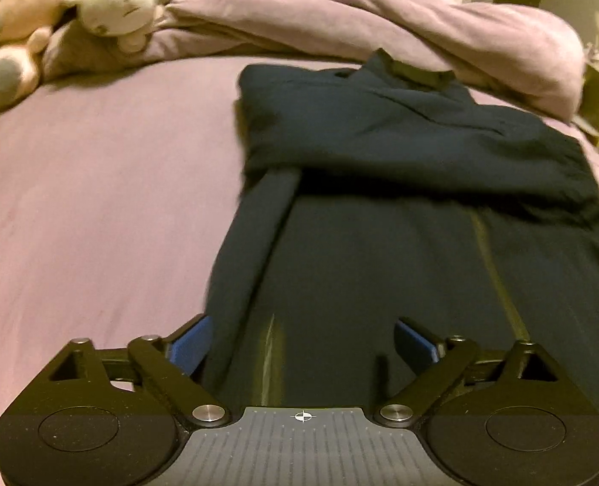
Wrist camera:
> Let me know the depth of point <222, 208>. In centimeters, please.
The depth is 25.6 centimeters.
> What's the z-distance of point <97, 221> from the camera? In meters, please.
I'd say 0.236 meters.
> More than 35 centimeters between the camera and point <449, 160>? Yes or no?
No
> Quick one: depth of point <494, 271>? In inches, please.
Somewhere near 8.4 inches.
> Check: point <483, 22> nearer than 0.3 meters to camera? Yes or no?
No
